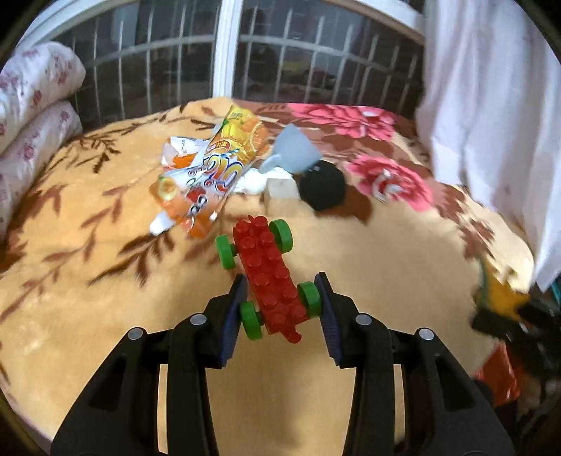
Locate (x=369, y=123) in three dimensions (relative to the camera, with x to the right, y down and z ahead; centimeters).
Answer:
(27.0, -32.5, 57.4)

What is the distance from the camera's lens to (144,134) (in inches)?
14.07

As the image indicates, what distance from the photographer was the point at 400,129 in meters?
0.597

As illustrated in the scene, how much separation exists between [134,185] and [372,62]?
2.764 feet

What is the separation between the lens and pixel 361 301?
0.168 m

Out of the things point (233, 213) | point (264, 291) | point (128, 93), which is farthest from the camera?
point (128, 93)

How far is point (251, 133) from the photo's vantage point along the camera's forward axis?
21.7 cm

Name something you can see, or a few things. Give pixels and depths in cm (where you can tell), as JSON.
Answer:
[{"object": "beige block", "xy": [281, 191], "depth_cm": 24.3}, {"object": "orange juice wrapper", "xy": [210, 168], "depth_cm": 19.4}, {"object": "white curtain", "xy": [491, 105]}, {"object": "red-white crumpled wrapper", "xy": [384, 184], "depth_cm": 34.0}, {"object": "black ball", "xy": [323, 188], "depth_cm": 26.7}, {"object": "pale blue cup", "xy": [295, 153], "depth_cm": 25.4}]

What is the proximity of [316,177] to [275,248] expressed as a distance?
0.588 feet

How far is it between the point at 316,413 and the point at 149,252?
0.647ft

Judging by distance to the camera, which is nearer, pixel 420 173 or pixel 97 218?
pixel 97 218

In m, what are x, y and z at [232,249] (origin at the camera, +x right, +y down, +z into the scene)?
(-0.027, 0.011, 0.116)

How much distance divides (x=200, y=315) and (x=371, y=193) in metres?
0.317

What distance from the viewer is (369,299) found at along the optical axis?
17.1 cm

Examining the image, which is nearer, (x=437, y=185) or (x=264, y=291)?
(x=264, y=291)

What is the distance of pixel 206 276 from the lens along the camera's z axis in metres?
0.175

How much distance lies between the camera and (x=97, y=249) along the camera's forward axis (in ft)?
0.558

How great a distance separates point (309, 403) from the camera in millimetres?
101
